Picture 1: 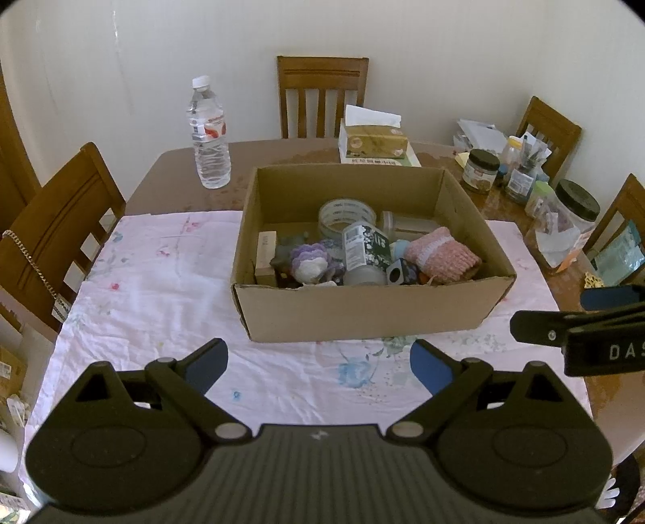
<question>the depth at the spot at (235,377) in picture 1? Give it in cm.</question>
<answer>30.5 centimetres.</answer>
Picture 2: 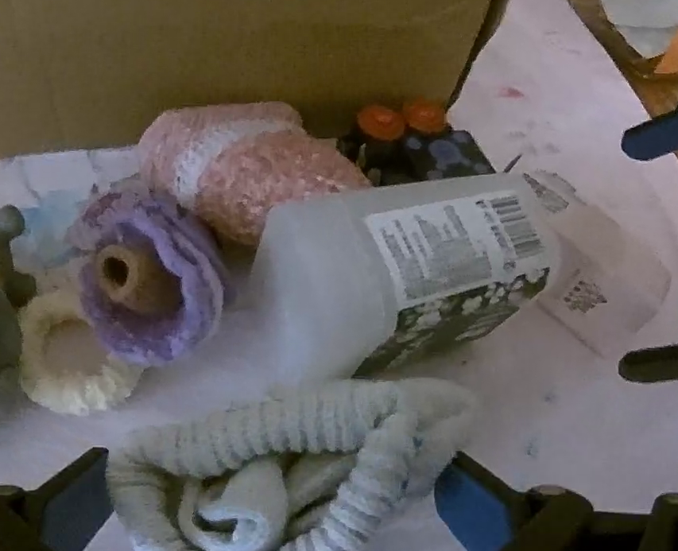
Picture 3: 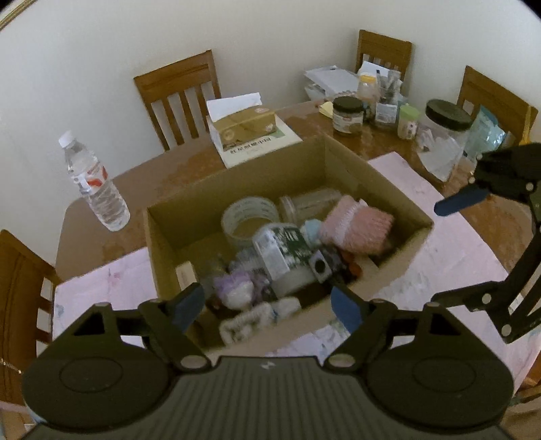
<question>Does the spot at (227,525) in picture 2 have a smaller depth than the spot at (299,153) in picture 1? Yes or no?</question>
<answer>Yes.</answer>
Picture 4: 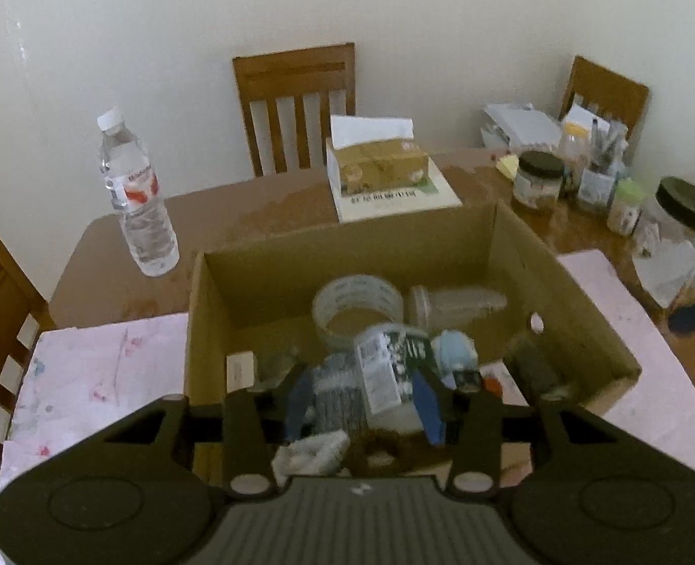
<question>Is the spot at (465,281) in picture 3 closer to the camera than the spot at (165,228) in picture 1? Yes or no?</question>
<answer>Yes.</answer>
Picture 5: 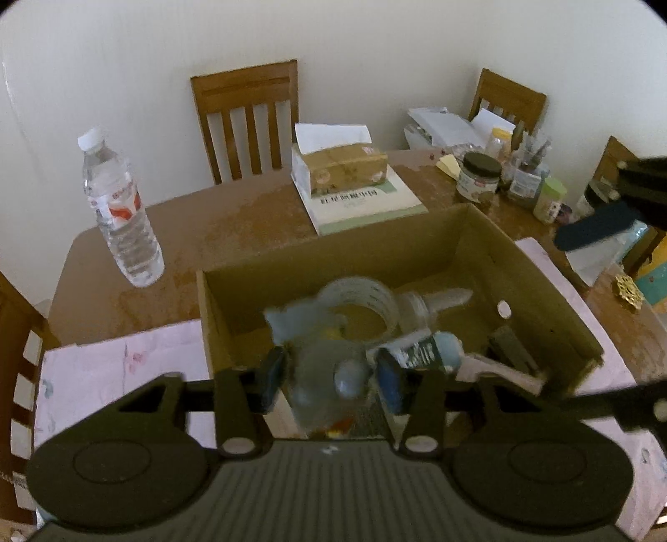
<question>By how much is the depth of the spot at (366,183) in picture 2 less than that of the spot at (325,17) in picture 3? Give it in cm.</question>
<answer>80.2 centimetres.</answer>
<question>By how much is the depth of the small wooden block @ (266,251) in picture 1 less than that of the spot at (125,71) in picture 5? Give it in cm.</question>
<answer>34.9 centimetres.</answer>
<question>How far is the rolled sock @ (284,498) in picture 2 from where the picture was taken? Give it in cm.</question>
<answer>11.7 centimetres.</answer>
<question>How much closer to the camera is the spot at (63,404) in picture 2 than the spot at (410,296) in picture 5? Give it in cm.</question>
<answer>13.4 centimetres.</answer>
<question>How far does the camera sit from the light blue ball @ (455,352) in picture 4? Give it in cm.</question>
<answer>29.3 centimetres.</answer>
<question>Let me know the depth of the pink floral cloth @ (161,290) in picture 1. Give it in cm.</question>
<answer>37.4 centimetres.</answer>
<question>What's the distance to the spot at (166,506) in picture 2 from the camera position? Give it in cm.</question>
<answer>11.7 centimetres.</answer>
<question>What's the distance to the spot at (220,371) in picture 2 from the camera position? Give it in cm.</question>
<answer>18.8 centimetres.</answer>
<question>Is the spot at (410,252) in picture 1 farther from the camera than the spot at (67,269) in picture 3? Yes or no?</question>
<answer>No.</answer>
